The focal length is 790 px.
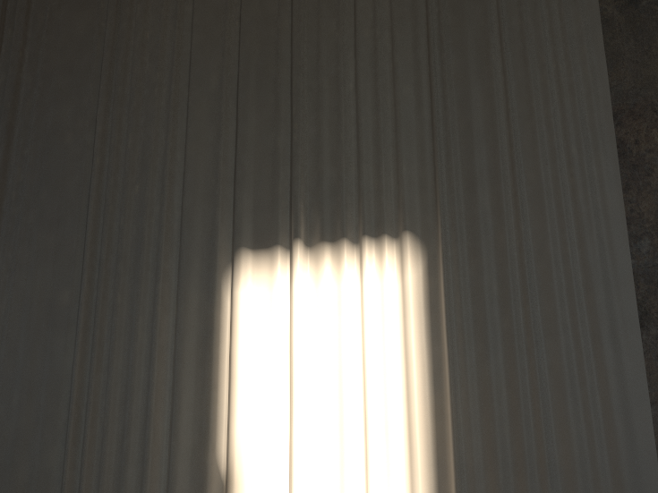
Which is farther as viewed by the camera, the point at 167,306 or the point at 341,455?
the point at 167,306

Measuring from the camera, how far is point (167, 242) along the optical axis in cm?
783

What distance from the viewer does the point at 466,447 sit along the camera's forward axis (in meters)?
6.33

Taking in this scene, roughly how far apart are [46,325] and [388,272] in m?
3.40

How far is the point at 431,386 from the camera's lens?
662 cm

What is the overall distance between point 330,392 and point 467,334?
51.2 inches

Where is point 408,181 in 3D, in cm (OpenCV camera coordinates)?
(74, -60, 743)

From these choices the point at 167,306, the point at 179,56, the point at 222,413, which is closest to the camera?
the point at 222,413

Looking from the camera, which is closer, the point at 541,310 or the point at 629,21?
the point at 541,310

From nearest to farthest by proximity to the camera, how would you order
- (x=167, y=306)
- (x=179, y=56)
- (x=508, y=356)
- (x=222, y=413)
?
(x=508, y=356) → (x=222, y=413) → (x=167, y=306) → (x=179, y=56)

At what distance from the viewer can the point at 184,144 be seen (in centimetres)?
832

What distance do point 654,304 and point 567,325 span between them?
0.79 metres

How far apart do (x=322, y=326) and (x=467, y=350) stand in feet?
4.35

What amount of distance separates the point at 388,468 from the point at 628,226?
9.84 feet

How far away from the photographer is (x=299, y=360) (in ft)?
22.7

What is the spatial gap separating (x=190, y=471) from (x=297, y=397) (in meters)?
1.17

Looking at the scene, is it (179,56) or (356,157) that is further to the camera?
(179,56)

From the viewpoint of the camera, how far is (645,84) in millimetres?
7405

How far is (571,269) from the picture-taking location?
6.69 meters

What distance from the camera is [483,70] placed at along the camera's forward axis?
25.3 feet

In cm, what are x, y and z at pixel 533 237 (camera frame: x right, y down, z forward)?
(181, -8, 696)

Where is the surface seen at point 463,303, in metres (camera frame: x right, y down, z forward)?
(1.17, 0.50, 6.83)

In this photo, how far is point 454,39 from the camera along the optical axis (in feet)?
26.0
